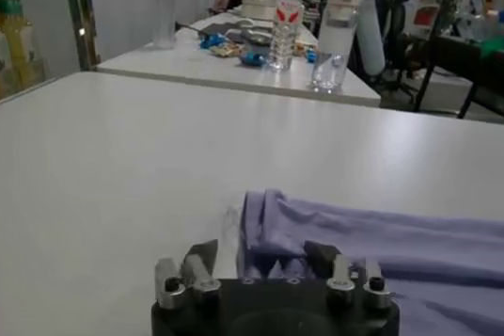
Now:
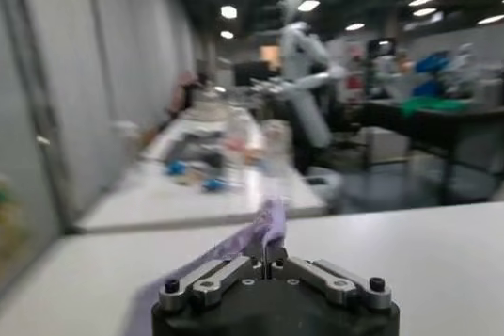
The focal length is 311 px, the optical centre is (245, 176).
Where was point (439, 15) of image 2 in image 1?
out of view
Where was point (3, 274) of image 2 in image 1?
[10, 96]
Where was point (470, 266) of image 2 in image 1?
out of view
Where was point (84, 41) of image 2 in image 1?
out of view
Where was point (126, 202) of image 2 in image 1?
[152, 58]
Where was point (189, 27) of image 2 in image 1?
out of view
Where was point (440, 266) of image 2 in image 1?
out of view
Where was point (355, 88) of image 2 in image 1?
[424, 24]
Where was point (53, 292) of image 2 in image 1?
[53, 107]
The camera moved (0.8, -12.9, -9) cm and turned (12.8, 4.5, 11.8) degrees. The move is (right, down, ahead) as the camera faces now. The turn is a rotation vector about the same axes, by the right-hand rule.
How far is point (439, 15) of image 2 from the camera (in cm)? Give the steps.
Match in image 1: out of view, so can't triangulate
Depth by eye: about 658.6 cm
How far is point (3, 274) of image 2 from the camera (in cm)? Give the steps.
Match in image 1: (10, 96)
Lens distortion: small
Corrected for the turn = (10, 96) rotated by (-12.8, -4.5, -11.8) degrees = (-32, 218)
Shift in y = 218 - 274 = -56 px
Pixels from centre = 218 - 176 = 42 px
Depth = (focal length * move down - pixels from centre * move ahead) / shift = (311 * (-12.9) - 42 * (-9)) / (-56) = (-4011.9 - (-378)) / (-56) = -3633.9 / (-56) = 64.9 cm
